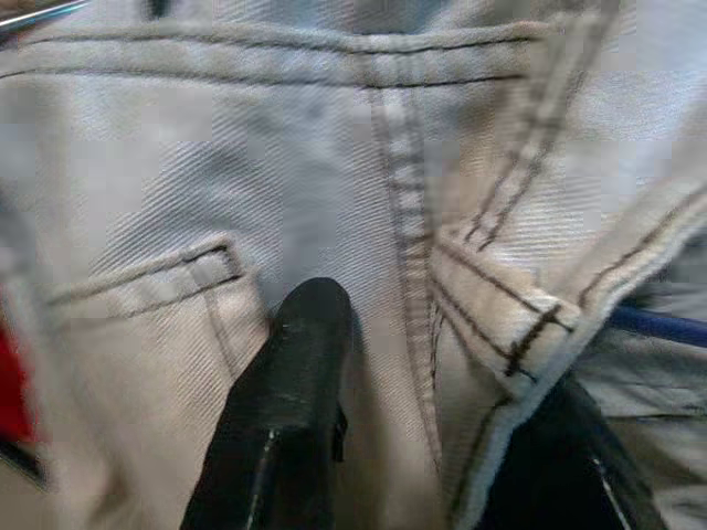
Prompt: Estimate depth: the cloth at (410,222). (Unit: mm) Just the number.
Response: 100

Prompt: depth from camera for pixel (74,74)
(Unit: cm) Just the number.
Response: 8.2

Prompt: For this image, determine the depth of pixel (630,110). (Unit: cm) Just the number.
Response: 6.8

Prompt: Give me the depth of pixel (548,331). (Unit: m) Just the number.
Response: 0.062

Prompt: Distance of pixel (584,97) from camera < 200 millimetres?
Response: Yep.

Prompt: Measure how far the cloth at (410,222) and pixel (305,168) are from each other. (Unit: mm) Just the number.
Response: 26

